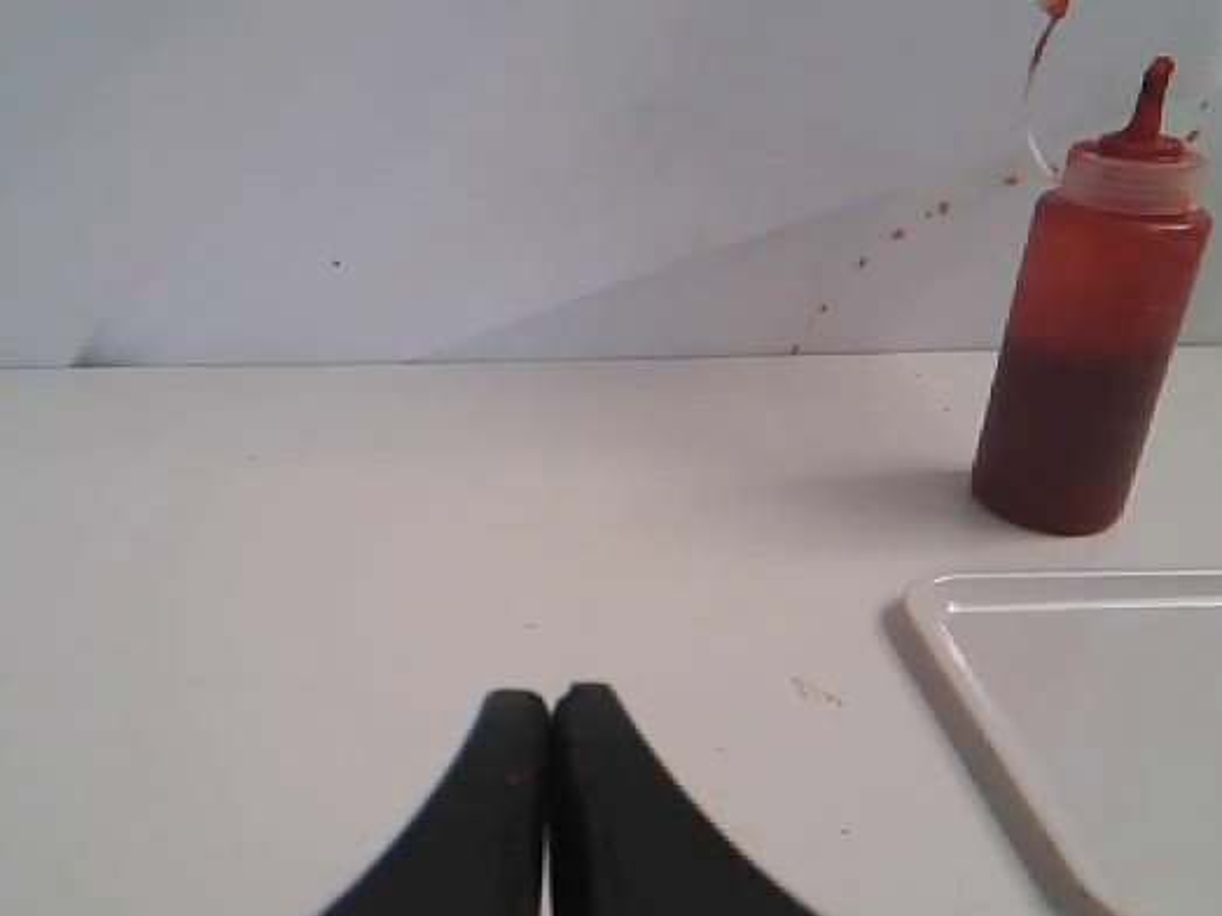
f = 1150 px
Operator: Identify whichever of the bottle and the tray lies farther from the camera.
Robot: The bottle, it's more distant.
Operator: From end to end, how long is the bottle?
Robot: Around 0.203 metres, longest side.
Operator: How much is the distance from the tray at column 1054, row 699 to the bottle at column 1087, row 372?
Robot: Close to 0.155 metres.
